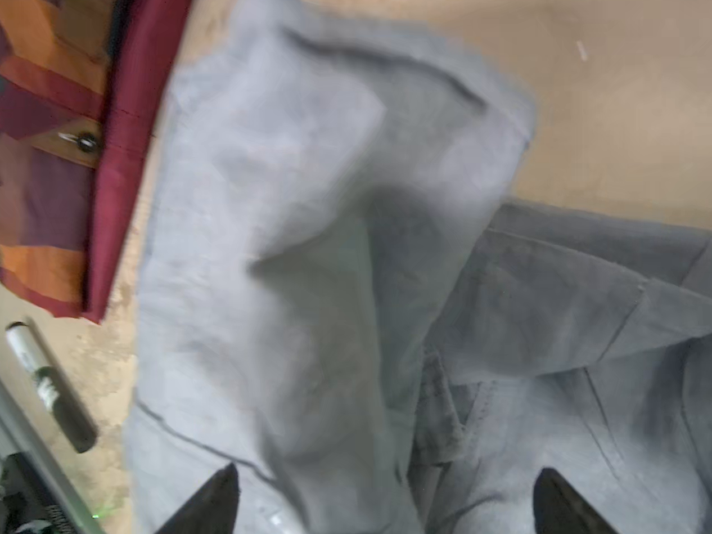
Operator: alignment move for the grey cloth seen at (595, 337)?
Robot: 7.3 cm to the right, then 1.4 cm up
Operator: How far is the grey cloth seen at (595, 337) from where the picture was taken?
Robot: roughly 12.8 cm
